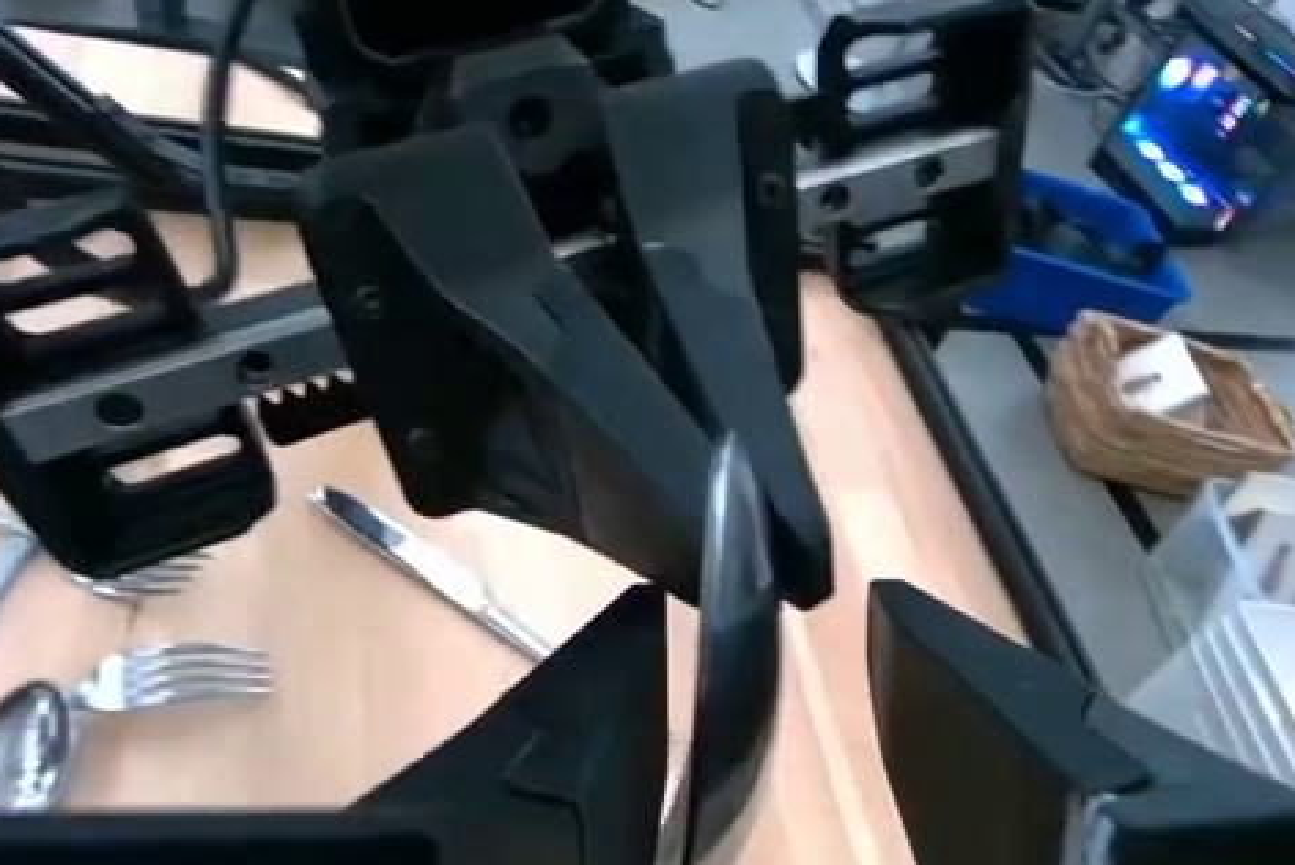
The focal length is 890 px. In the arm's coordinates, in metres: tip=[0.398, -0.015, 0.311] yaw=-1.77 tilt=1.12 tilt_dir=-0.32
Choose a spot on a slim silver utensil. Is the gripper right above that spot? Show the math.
Slim silver utensil: at (728, 621)
Spot straight below the gripper: (768, 628)
Gap right in the picture ≈ -0.012 m
Gap up in the picture ≈ -0.014 m
Picture right, in the arm's axes = (cos(yaw), sin(yaw)) = (cos(-1.77), sin(-1.77)) = (-0.198, -0.980)
Picture up, in the arm's axes = (-sin(yaw), cos(yaw)) = (0.980, -0.198)
Move = gap right × picture right + gap up × picture up = -0.012 × (-0.198, -0.980) + (-0.014) × (0.980, -0.198) = (-0.011, 0.015) m
New position = tip + move = (0.398, -0.015) + (-0.011, 0.015) = (0.387, 0.000) m
Length of the move = √((-0.011)² + 0.015²) = 0.019 m
Lined up (within 0.02 m)? 0.019 < 0.02, so yes
